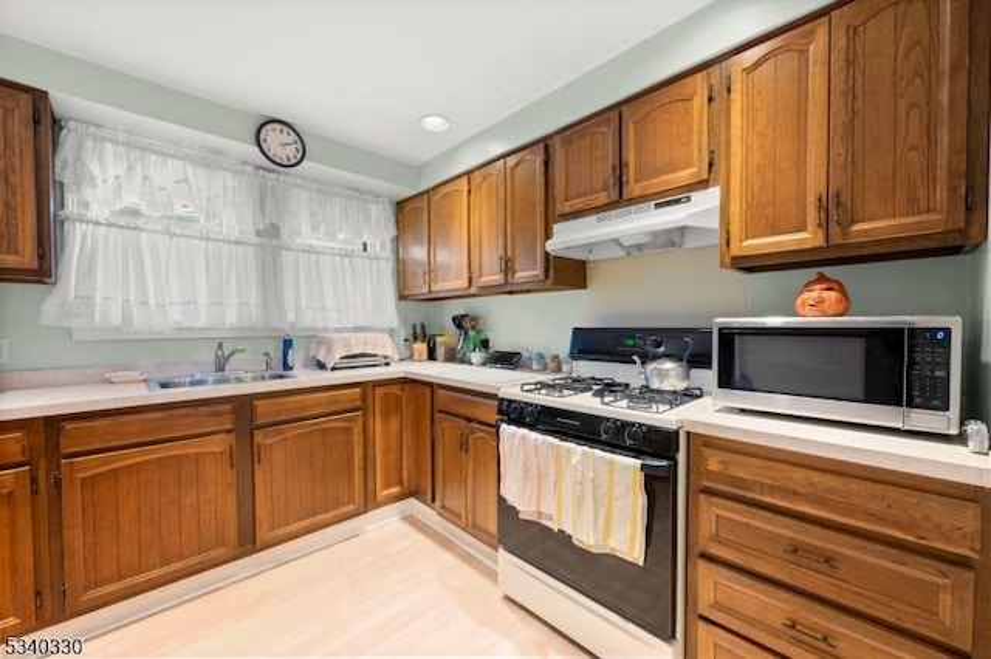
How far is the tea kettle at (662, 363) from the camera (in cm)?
174.7
